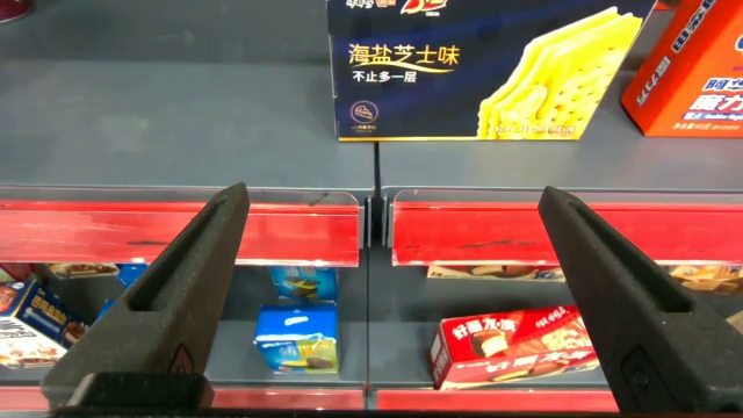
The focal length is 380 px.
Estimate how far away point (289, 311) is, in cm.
46.4
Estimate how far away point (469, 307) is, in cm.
60.3
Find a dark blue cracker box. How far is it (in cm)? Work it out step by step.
Pixel: (295, 341)
Edges: (254, 340), (337, 338)
Apparent span = sqrt((337 - 254)**2 + (340 - 338)**2) = 83 px
Real span ~ 9.7 cm
Distance from the camera = focal length * real span / apparent span = 380 * 9.7 / 83 = 44.4 cm
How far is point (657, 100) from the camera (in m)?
0.23
